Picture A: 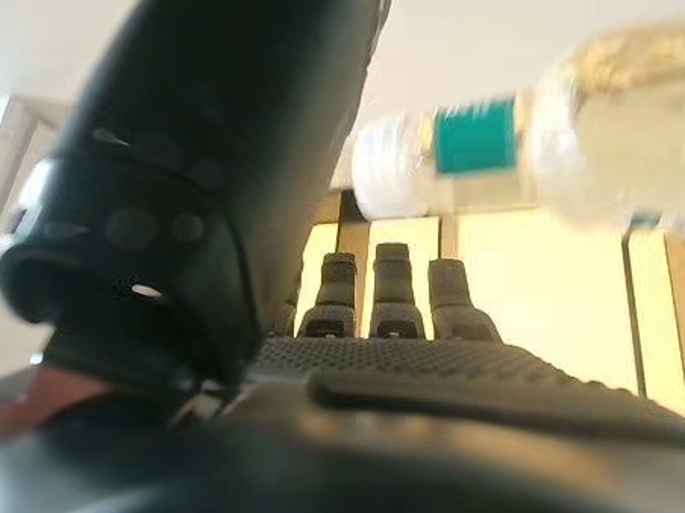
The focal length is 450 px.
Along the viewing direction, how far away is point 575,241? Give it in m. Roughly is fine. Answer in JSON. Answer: {"answer_m": 0.63}
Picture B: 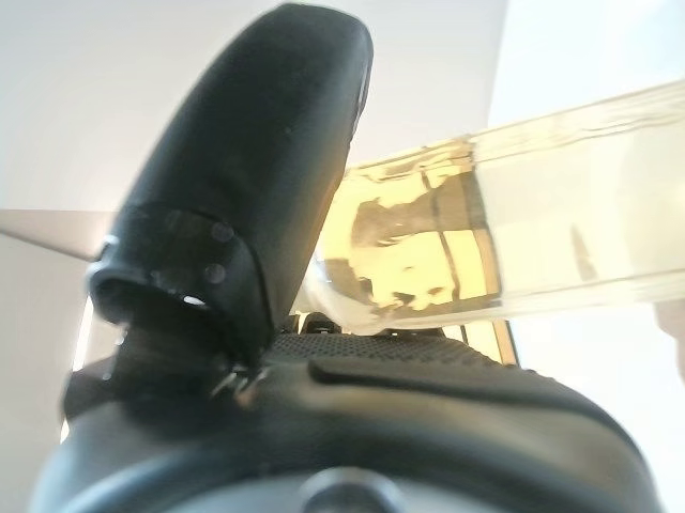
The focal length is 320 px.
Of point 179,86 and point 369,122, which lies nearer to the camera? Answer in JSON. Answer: {"answer": "point 179,86"}
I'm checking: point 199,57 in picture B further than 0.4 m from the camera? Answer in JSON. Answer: {"answer": false}
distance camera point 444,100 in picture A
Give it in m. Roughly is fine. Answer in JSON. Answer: {"answer_m": 0.48}
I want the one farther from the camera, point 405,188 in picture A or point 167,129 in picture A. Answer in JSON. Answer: {"answer": "point 405,188 in picture A"}
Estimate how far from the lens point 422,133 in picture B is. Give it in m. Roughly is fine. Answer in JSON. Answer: {"answer_m": 0.39}
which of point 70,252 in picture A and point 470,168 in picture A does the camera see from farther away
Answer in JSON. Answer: {"answer": "point 470,168 in picture A"}
